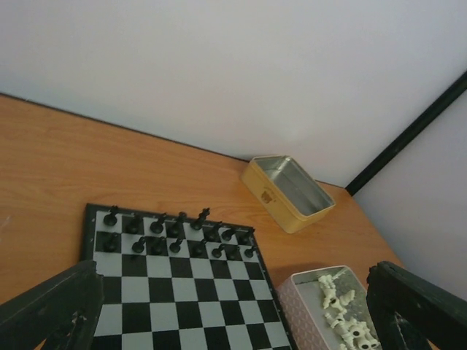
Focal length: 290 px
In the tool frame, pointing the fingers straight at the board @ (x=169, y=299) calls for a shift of 7.8 centimeters left and 20.9 centimeters down.
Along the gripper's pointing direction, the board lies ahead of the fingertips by 17.8 centimeters.
